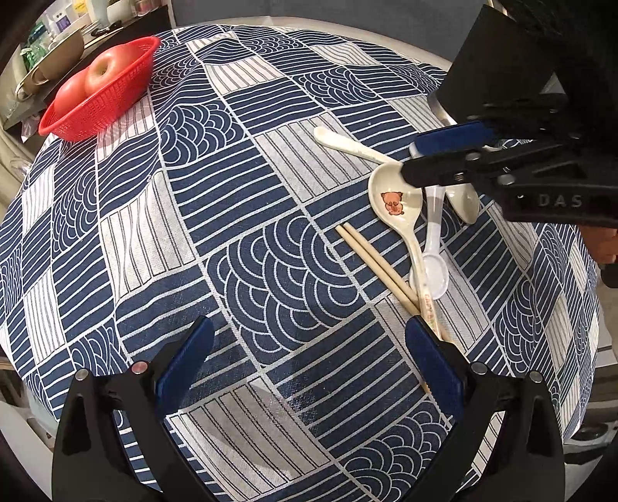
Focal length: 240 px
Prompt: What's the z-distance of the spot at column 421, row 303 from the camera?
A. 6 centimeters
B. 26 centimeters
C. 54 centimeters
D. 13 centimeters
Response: D. 13 centimeters

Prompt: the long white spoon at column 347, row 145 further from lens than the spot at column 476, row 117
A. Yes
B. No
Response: A. Yes

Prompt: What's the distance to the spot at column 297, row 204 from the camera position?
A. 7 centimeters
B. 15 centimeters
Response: B. 15 centimeters

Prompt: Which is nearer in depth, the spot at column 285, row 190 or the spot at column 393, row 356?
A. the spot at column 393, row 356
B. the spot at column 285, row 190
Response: A. the spot at column 393, row 356

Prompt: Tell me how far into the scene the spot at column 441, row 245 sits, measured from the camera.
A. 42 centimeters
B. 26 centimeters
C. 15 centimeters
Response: C. 15 centimeters

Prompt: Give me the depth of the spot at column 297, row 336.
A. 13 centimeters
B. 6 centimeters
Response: A. 13 centimeters

